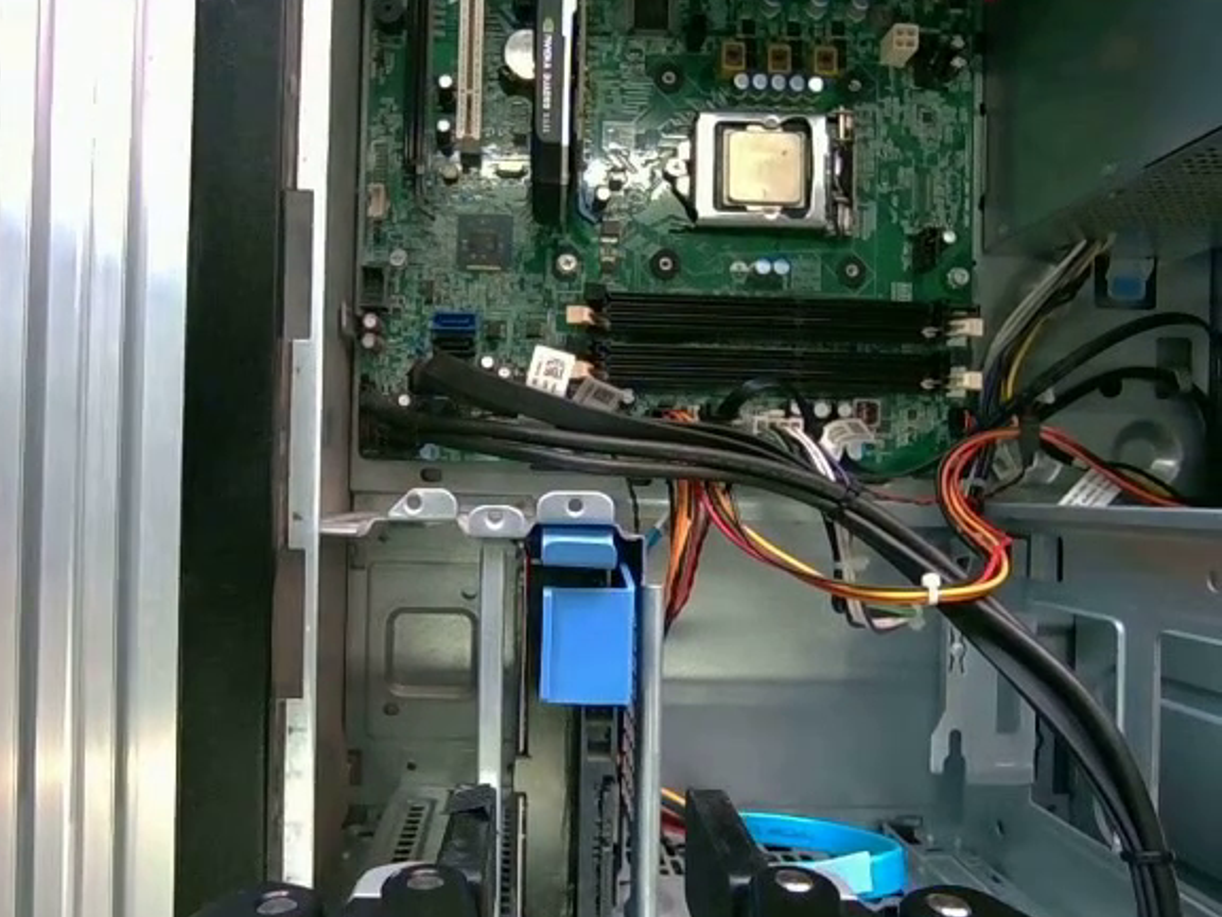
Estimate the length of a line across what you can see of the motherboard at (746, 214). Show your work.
Real span ~ 24.3 cm
Endpoints: (363, 207), (972, 219)
Span in the image = sqrt((972 - 363)**2 + (219 - 207)**2) = 609 px
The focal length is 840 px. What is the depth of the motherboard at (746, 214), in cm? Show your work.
Distance = focal length * real span / span in the image = 840 * 24.3 / 609 = 33.5 cm
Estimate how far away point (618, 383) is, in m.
0.32
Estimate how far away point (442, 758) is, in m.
0.34
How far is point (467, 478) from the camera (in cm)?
33.4
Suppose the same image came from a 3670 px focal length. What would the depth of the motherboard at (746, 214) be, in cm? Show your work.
Distance = focal length * real span / span in the image = 3670 * 24.3 / 609 = 146.4 cm
